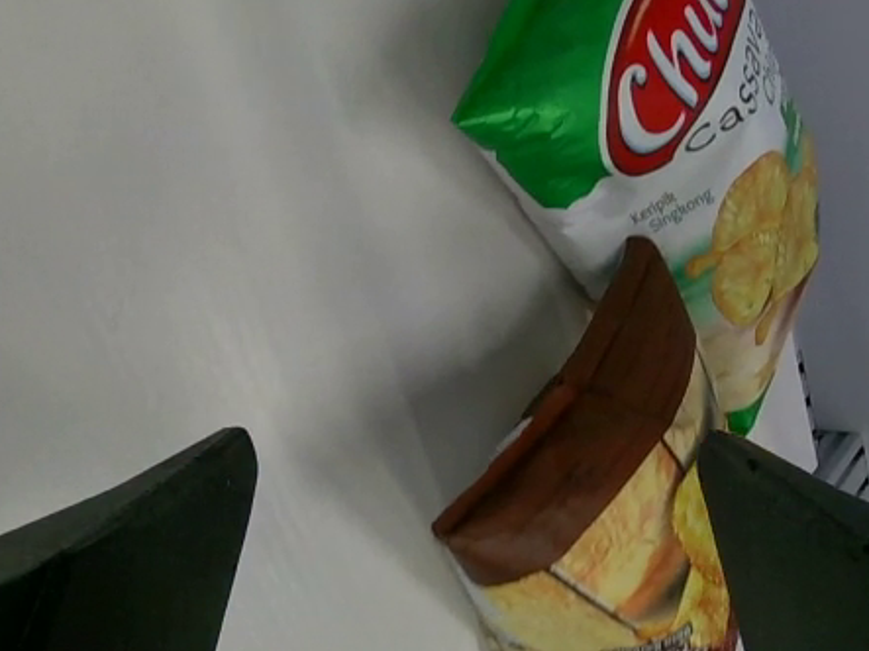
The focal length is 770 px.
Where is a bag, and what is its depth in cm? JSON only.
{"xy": [626, 102], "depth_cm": 27.9}
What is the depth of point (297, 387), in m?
0.27
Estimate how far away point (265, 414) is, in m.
0.26
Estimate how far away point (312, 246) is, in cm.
27.6
